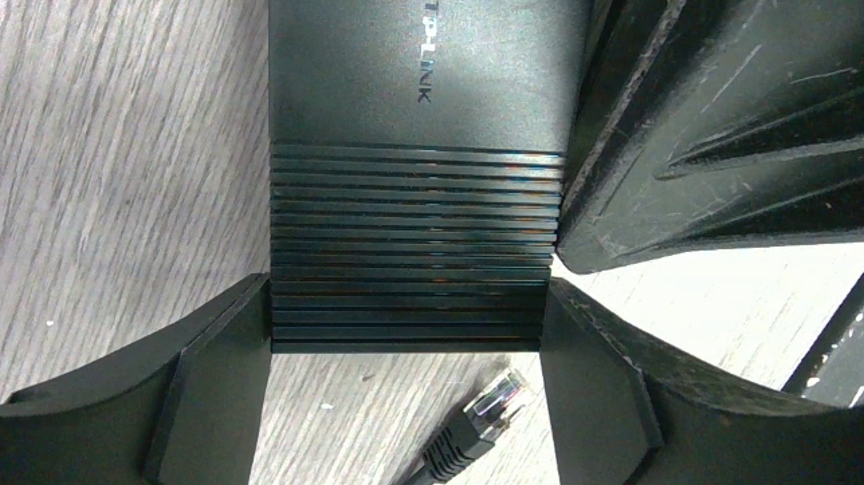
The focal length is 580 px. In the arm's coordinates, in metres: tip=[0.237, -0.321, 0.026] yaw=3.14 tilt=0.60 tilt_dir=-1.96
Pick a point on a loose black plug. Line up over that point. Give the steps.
Loose black plug: pixel (480, 416)
Going straight down, the gripper lands at: (400, 286)
Offset right in the image ~ 0.027 m
Offset up in the image ~ -0.052 m
Image right, in the arm's axes = (cos(yaw), sin(yaw)) = (cos(3.14), sin(3.14)) = (-1.000, 0.002)
Image up, in the arm's axes = (-sin(yaw), cos(yaw)) = (-0.002, -1.000)
Move = offset right * image right + offset up * image up = 0.027 * (-1.000, 0.002) + (-0.052) * (-0.002, -1.000) = (-0.027, 0.052) m
Goal = tip + move = (0.237, -0.321) + (-0.027, 0.052) = (0.210, -0.269) m
Distance to move = sqrt((-0.027)**2 + 0.052**2) = 0.059 m
Lined up before moving (within 0.02 m)? 0.059 >= 0.02, so no
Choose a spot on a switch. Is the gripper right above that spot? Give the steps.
Switch: pixel (421, 54)
Going straight down, the gripper lands at: (400, 286)
Offset right in the image ~ 0.001 m
Offset up in the image ~ 0.058 m
Image right, in the arm's axes = (cos(yaw), sin(yaw)) = (cos(3.14), sin(3.14)) = (-1.000, 0.002)
Image up, in the arm's axes = (-sin(yaw), cos(yaw)) = (-0.002, -1.000)
Move = offset right * image right + offset up * image up = 0.001 * (-1.000, 0.002) + 0.058 * (-0.002, -1.000) = (-0.001, -0.058) m
Goal = tip + move = (0.237, -0.321) + (-0.001, -0.058) = (0.236, -0.379) m
Distance to move = sqrt((-0.001)**2 + (-0.058)**2) = 0.058 m
Lined up (within 0.02 m)? 0.058 >= 0.02, so no
